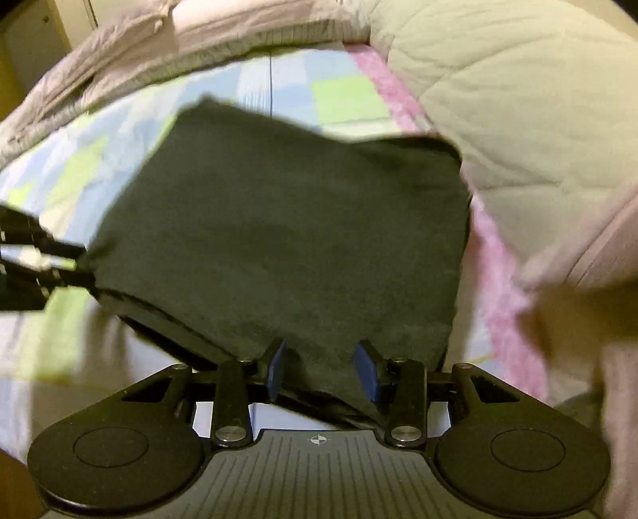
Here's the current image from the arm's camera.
Of the spot at pixel (385, 228) and the spot at pixel (152, 343), is the latter farther from the camera? Format: JSON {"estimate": true}
In this picture, how far from the camera is the spot at pixel (216, 260), in cm? Round it. Format: JSON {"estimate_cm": 18}
Quick one: the spot at pixel (406, 207) or the spot at pixel (481, 133), which is farther out from the camera? Format: JSON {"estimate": "spot at pixel (481, 133)"}
Estimate how far from the lens the spot at pixel (150, 67) is. Give it in cm. Round it. Format: JSON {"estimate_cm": 54}
How much distance lies between the spot at pixel (481, 133) and the spot at pixel (152, 343), point to point, in cm? Round it. Format: JSON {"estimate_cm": 38}
What's the depth of the spot at pixel (174, 62) in this frame, in cm? Round it. Format: JSON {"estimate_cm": 54}
